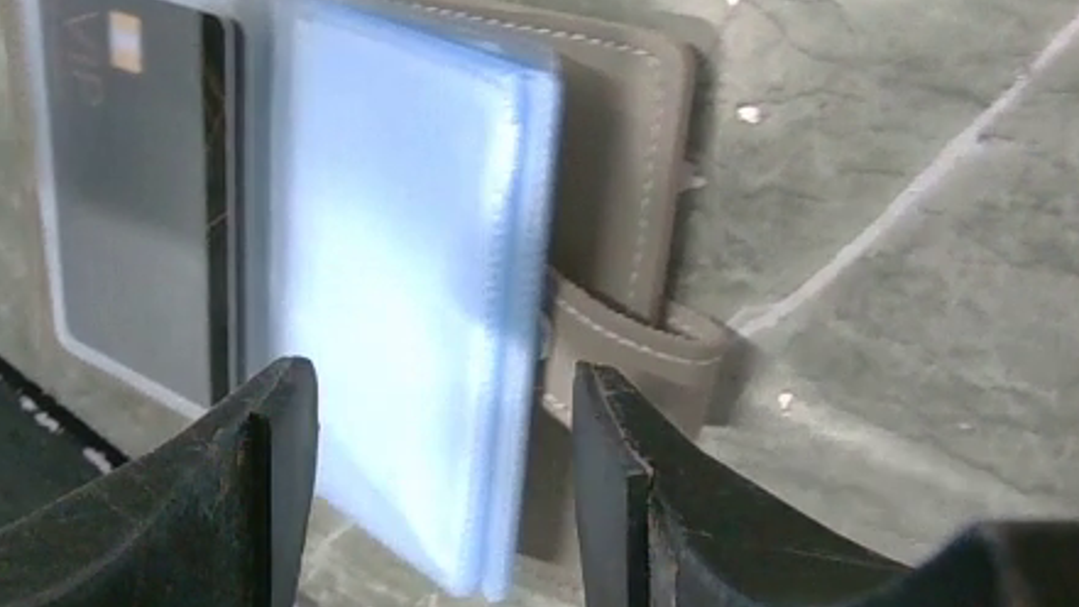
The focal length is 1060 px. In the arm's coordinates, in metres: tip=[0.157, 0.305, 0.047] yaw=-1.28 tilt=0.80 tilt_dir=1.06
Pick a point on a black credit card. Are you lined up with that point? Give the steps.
Black credit card: pixel (143, 57)
Spot straight below the gripper: (515, 350)
Gap right in the image: about -0.090 m
Gap up in the image: about 0.036 m
Image right, in the arm's axes = (cos(yaw), sin(yaw)) = (cos(-1.28), sin(-1.28)) = (0.287, -0.958)
Image up, in the arm's axes = (-sin(yaw), cos(yaw)) = (0.958, 0.287)
Move = gap right * image right + gap up * image up = -0.090 * (0.287, -0.958) + 0.036 * (0.958, 0.287) = (0.009, 0.097) m
New position = tip + move = (0.157, 0.305) + (0.009, 0.097) = (0.166, 0.402) m
Length of the move = sqrt(0.009^2 + 0.097^2) = 0.097 m
Lined up (within 0.02 m)? 0.097 >= 0.02, so no
